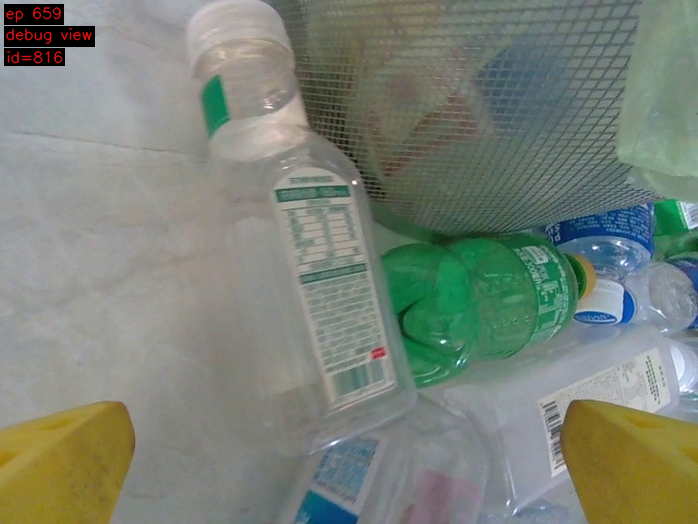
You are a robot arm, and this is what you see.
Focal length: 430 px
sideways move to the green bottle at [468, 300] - right 5.3 cm
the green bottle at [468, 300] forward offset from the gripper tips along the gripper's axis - 8.8 cm
